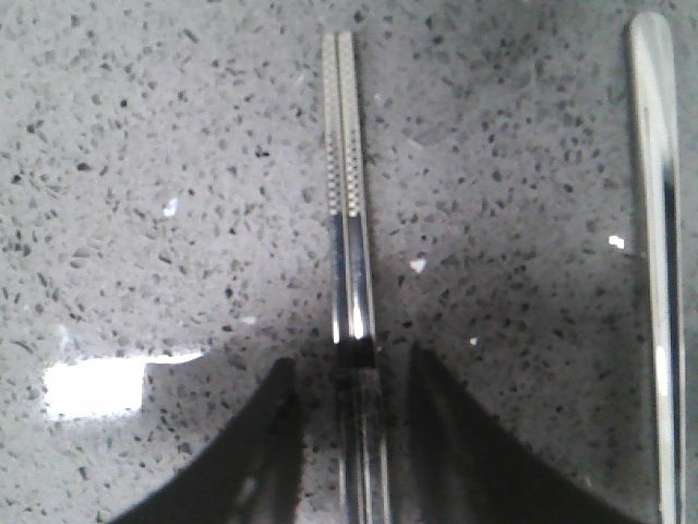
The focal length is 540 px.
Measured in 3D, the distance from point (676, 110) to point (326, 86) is 0.079 m.
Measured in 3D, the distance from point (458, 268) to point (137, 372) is 0.078 m.
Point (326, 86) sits 0.122 m from the camera.
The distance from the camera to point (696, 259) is 0.124 m.
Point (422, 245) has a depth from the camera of 0.124 m.
